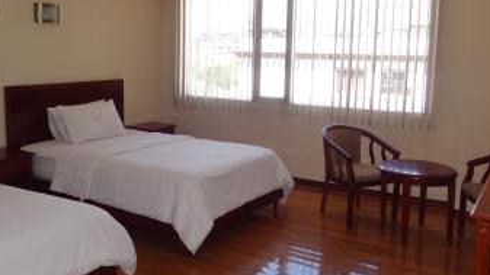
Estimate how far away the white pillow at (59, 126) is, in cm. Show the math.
Edges: (49, 107), (61, 141)
Physical span ≈ 34.1 cm
Apparent span = sqrt((61 - 49)^2 + (141 - 107)^2) = 36 px
Focal length ≈ 490 px
Distance = focal length * physical span / apparent span = 490 * 34.1 / 36 = 464.1 cm
